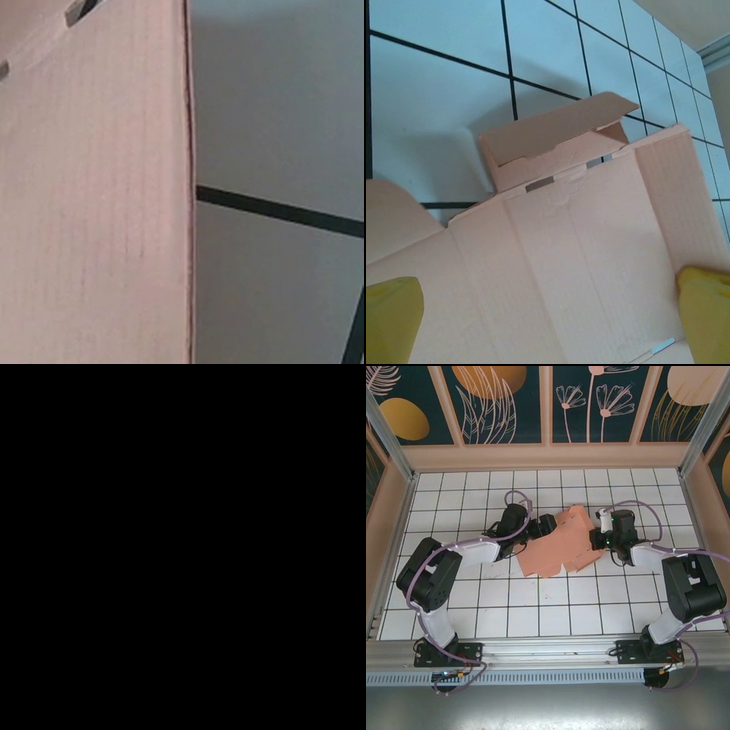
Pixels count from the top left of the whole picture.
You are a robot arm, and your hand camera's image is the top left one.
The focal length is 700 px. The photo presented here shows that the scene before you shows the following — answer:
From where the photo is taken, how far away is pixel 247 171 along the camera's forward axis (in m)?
0.176

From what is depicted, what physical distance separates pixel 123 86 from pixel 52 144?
0.93 inches

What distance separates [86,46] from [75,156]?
2.4 cm

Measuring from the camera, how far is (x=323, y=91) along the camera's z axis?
7.10 inches

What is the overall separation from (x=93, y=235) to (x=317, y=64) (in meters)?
0.082

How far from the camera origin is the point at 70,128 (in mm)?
148

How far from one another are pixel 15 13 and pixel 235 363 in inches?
3.94

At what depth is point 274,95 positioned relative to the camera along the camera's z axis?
184mm

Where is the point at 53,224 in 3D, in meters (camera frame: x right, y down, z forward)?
(-0.026, 0.009, 0.144)

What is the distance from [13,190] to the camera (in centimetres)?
15.8

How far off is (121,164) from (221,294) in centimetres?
4.8

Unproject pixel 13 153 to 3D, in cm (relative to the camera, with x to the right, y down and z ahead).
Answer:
(-3.9, -0.6, 16.2)

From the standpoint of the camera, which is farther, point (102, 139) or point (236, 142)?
point (236, 142)

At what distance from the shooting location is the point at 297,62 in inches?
7.31

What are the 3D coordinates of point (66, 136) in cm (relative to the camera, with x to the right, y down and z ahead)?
(-2.4, -1.0, 14.8)

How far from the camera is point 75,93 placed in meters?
0.149

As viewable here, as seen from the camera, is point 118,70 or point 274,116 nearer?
point 118,70

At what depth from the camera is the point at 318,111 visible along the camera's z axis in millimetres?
178

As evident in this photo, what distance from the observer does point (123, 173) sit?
132 mm

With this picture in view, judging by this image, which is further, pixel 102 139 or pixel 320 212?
pixel 320 212

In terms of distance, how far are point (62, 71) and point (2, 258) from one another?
4.3 cm
